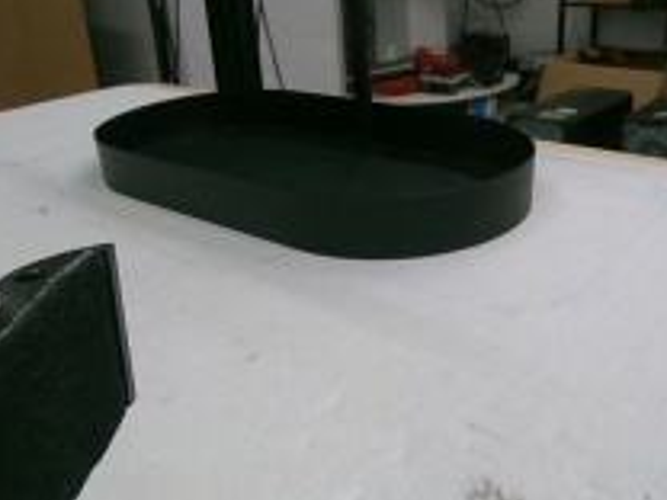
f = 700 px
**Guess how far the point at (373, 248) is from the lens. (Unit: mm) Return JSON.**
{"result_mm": 316}

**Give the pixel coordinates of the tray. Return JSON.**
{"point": [315, 174]}

